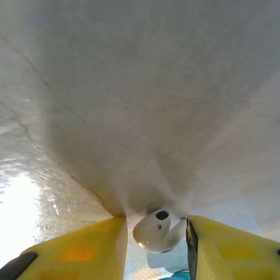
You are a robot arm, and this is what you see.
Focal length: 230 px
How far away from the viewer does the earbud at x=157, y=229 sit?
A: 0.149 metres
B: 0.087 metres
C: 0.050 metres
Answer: B
